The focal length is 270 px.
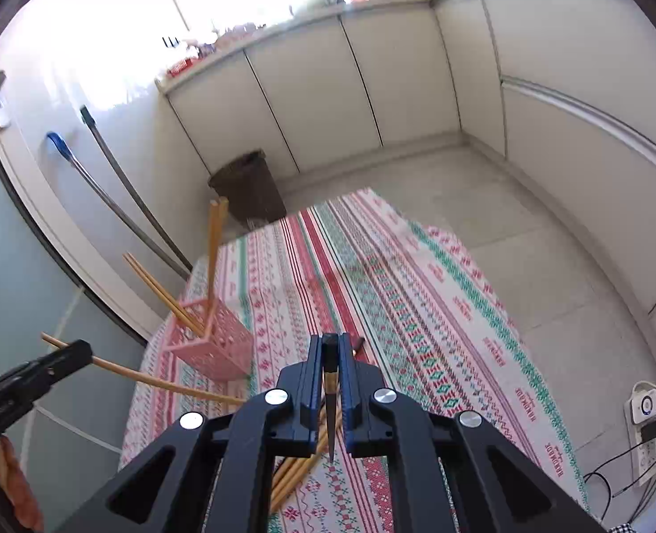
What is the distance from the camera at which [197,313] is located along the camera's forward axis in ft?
1.11

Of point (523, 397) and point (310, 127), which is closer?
point (523, 397)

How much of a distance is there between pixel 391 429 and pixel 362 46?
1.21 meters

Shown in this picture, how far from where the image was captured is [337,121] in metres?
1.06

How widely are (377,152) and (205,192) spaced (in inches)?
31.50

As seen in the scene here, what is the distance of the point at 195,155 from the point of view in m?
1.08

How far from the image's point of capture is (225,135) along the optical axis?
3.479ft

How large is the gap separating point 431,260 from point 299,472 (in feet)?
1.05

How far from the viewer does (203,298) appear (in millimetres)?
328

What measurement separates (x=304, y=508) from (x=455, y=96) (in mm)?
1405

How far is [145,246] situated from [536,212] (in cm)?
123.6

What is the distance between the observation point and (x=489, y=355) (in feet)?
0.80

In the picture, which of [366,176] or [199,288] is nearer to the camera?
[199,288]

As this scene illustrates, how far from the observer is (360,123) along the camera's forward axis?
1.07 meters

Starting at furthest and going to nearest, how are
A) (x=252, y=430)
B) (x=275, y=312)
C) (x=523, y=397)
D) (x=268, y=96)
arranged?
(x=268, y=96) → (x=275, y=312) → (x=523, y=397) → (x=252, y=430)

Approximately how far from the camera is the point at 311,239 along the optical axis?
49.8cm

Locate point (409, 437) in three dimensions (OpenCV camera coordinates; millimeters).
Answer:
(22, 46, 61)

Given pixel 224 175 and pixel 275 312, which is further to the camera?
pixel 224 175

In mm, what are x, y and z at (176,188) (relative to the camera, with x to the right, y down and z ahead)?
(-584, -306, 913)

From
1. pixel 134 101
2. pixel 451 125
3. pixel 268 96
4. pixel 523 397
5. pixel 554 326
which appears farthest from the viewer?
pixel 451 125

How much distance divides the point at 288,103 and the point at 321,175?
38.4 cm

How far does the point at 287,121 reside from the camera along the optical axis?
1.05 m

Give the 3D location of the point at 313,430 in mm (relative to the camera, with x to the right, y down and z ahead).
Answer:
(-4, 48, 70)
